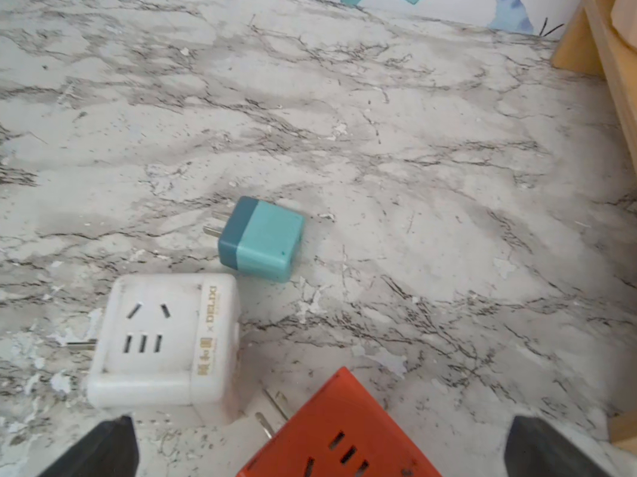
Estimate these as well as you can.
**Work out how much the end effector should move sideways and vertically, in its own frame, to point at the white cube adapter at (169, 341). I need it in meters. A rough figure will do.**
0.06 m to the left, 0.04 m down

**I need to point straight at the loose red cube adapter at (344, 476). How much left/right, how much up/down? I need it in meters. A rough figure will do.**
0.01 m to the right, 0.06 m down

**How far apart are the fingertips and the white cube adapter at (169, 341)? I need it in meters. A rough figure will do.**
0.10 m

